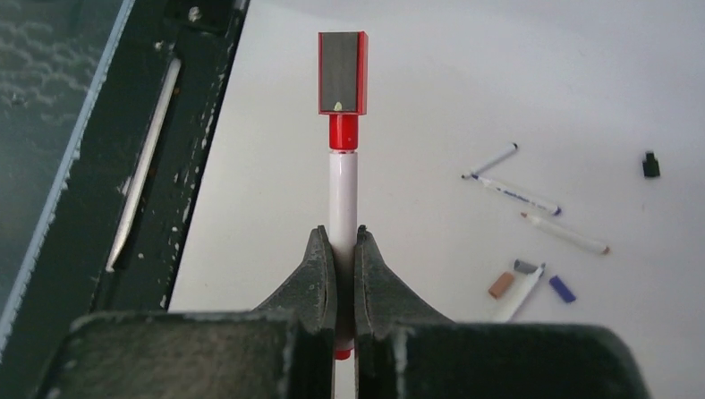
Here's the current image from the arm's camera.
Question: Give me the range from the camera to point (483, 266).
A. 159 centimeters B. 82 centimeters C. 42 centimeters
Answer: C

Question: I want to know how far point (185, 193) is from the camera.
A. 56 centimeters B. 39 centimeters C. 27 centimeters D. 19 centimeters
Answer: B

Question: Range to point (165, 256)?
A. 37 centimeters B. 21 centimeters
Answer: A

